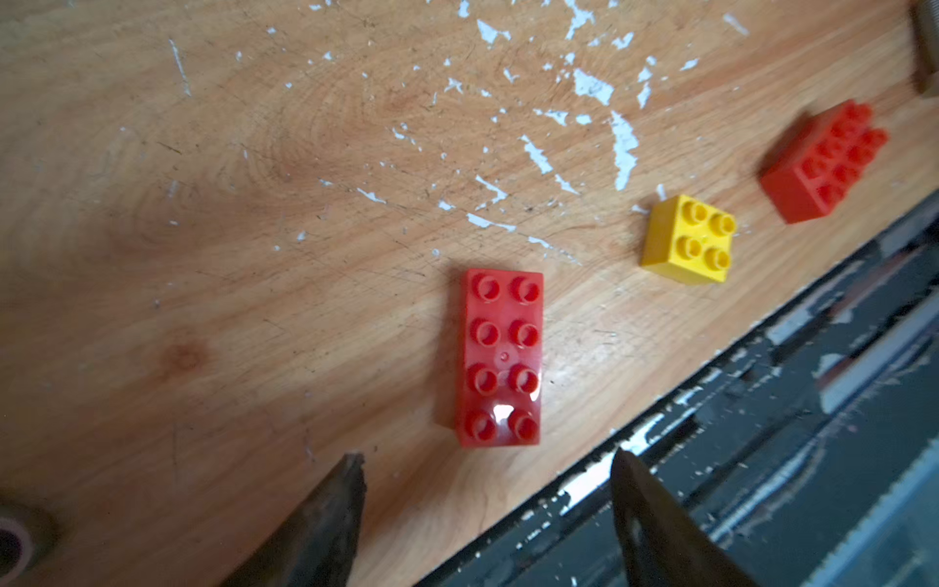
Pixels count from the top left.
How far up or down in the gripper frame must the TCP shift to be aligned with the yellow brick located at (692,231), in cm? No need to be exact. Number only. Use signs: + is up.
4
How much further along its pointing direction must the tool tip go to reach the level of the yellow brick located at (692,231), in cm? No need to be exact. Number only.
8
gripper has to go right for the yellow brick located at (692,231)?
Yes
